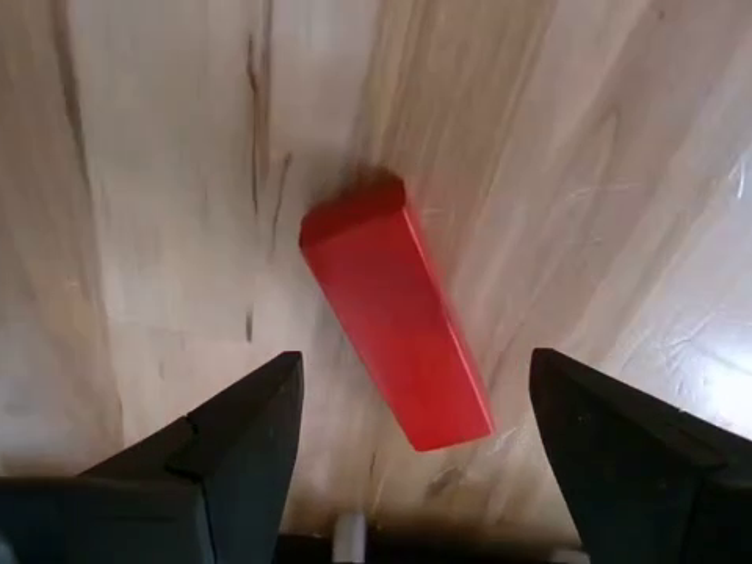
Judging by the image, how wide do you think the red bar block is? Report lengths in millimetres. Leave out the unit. 24
